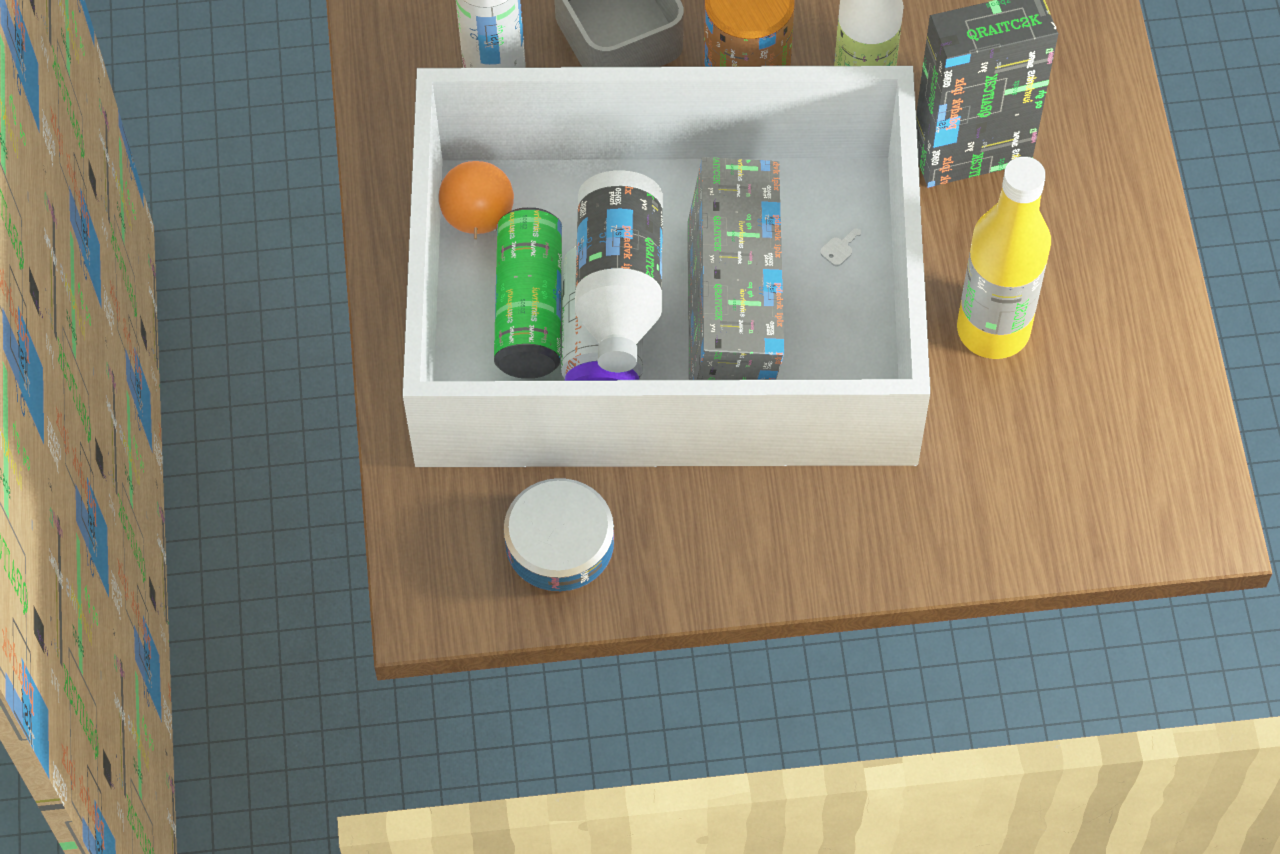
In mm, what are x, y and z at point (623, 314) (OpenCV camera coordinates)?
(-13, -86, 2199)

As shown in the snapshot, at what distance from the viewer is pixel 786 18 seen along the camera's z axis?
7.711 feet

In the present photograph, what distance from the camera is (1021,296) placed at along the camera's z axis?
223.9 centimetres

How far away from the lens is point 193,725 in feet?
10.160

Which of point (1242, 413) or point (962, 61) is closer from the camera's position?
point (962, 61)

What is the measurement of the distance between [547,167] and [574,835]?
74.7cm

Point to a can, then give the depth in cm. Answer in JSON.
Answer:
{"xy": [748, 33], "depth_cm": 234.3}

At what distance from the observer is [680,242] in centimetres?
237.5

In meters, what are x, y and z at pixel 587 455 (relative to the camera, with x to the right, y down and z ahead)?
(-0.041, 0.023, 2.266)

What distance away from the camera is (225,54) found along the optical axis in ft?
11.486

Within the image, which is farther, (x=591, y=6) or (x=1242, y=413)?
(x=1242, y=413)

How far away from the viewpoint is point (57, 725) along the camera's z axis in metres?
2.374

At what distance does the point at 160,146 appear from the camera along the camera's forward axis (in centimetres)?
344.0

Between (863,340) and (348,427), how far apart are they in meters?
1.066

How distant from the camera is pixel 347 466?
3.240 m

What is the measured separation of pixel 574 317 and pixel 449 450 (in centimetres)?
14.5

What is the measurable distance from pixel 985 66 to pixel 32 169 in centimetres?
85.8

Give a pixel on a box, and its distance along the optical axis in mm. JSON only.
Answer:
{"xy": [735, 271], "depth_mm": 2242}

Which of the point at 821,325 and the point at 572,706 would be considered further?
the point at 572,706
